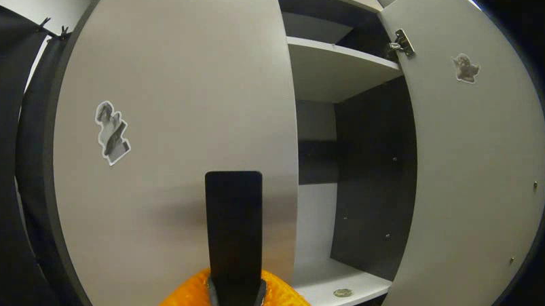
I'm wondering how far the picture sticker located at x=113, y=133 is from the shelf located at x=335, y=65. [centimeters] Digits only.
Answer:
32.8
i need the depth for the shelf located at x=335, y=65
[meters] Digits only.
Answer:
0.319
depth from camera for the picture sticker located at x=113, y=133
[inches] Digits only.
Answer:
6.6
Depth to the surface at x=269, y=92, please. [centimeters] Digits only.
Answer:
21.0
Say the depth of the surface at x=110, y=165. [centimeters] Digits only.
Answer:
16.4
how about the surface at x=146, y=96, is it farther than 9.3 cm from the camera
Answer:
Yes
